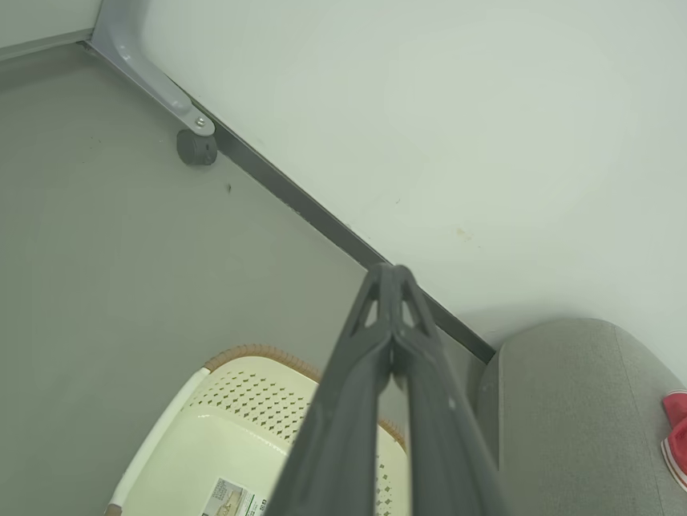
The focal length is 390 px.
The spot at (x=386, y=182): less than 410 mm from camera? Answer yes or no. no
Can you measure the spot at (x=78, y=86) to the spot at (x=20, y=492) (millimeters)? ~533 mm
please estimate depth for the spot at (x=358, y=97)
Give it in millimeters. ~584 mm
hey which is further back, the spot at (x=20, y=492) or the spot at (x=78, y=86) the spot at (x=78, y=86)
